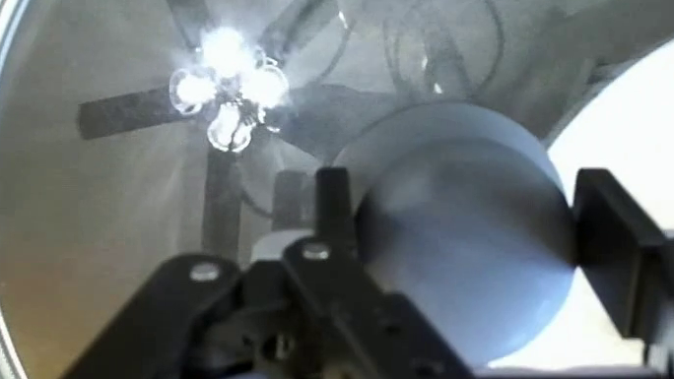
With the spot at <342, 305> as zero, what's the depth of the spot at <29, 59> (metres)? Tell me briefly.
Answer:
The spot at <29, 59> sits 0.098 m further back.
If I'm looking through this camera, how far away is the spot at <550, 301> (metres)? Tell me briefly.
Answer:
Looks like 0.161 m.
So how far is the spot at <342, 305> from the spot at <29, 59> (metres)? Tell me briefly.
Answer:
That's roughly 0.142 m.
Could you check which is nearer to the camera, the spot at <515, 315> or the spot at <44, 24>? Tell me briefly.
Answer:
The spot at <515, 315>.
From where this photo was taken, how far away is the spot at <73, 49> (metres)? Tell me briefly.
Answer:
I'd estimate 0.206 m.
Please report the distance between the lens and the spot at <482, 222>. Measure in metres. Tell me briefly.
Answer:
Estimated at 0.158 m.
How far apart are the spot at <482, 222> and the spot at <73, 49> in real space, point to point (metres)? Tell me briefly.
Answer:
About 0.127 m.
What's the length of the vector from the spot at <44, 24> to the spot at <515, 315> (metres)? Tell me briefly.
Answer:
Approximately 0.147 m.
